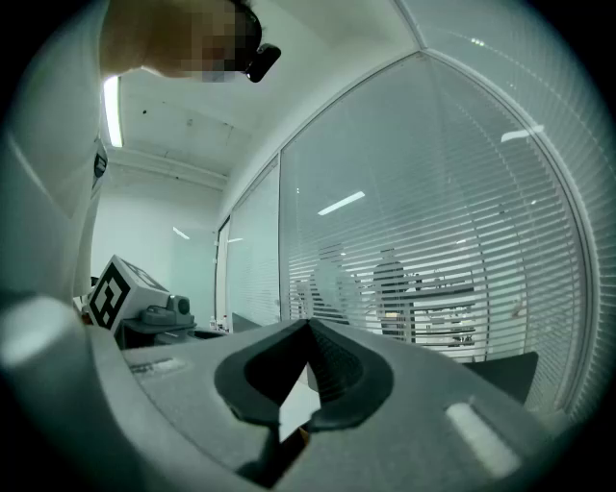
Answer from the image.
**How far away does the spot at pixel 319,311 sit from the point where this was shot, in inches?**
23.2 inches

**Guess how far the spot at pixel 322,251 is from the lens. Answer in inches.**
25.0 inches

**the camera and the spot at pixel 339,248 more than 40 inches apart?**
No

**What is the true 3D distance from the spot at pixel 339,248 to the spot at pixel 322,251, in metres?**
0.085 metres

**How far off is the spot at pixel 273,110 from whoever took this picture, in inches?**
60.1 inches

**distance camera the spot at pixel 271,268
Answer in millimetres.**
922 millimetres

